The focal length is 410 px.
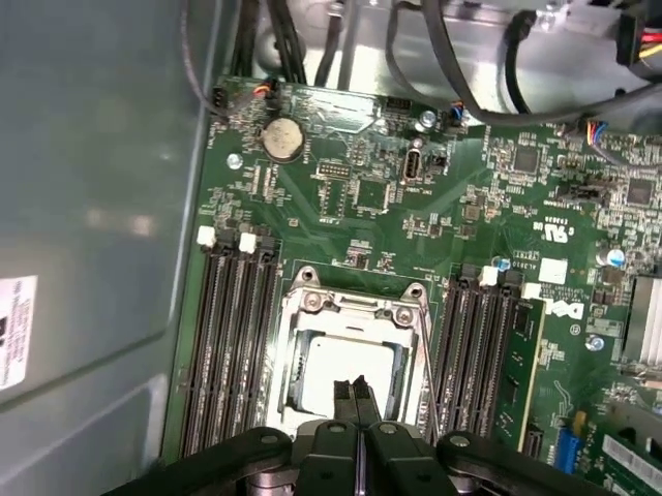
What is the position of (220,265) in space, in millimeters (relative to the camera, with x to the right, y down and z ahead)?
(-56, 5, 211)

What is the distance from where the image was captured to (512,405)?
7.37 inches

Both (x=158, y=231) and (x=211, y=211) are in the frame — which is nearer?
(x=158, y=231)

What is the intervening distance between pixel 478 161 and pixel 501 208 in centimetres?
2.6

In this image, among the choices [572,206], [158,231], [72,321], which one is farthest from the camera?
[572,206]

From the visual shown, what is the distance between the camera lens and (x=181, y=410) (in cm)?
21.4

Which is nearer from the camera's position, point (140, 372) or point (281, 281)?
point (140, 372)

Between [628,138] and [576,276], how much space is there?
73 millimetres

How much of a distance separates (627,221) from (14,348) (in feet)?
0.838

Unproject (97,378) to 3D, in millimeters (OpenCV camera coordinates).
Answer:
(-85, 45, 150)

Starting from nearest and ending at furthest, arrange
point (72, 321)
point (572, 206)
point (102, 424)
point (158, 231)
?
point (72, 321)
point (102, 424)
point (158, 231)
point (572, 206)

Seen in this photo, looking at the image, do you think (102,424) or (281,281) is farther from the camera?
(281,281)

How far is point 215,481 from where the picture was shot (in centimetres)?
8.8

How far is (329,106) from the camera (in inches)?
8.21

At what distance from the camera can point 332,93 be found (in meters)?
0.208

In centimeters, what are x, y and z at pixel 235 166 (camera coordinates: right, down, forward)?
(-4.8, -4.6, 21.0)

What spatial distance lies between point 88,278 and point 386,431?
10.7 cm

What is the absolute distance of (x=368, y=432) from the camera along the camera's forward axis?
115mm

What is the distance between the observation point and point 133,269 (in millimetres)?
164

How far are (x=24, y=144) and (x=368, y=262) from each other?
0.148 m

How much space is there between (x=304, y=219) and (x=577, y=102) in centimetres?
15.9

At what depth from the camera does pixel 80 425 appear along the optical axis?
0.144m

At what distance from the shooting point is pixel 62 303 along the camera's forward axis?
0.407ft
